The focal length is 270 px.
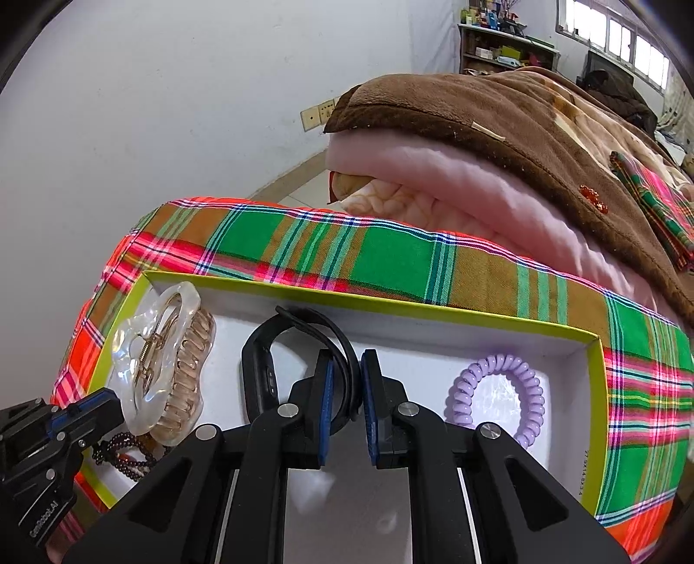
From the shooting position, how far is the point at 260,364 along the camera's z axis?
0.120m

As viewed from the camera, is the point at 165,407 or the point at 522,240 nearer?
the point at 165,407

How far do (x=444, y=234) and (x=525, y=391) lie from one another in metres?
0.110

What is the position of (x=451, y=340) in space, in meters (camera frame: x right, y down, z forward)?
(0.051, 0.024, 0.119)

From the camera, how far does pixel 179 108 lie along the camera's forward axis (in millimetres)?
519

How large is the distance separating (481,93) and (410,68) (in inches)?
49.33

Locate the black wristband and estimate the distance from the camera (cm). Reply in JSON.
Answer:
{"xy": [260, 369], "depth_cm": 11.8}

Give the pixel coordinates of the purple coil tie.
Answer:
(498,395)

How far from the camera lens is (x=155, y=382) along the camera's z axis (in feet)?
0.322

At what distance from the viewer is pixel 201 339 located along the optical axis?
13.4cm

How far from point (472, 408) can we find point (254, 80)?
3.196 feet

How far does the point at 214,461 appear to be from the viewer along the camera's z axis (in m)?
0.055

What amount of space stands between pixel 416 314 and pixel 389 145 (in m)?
0.243

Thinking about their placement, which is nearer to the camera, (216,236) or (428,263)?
(428,263)

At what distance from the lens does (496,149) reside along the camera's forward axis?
21.7 cm

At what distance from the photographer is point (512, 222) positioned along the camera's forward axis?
0.762 ft

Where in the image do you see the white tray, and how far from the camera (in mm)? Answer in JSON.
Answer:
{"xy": [433, 323], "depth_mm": 115}

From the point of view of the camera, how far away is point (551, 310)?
5.03 inches

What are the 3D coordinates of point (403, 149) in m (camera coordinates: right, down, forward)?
(0.067, -0.161, 0.266)

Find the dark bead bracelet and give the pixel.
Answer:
[126, 451]

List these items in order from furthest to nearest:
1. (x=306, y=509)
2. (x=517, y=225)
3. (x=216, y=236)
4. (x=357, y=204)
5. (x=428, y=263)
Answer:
1. (x=357, y=204)
2. (x=517, y=225)
3. (x=216, y=236)
4. (x=428, y=263)
5. (x=306, y=509)
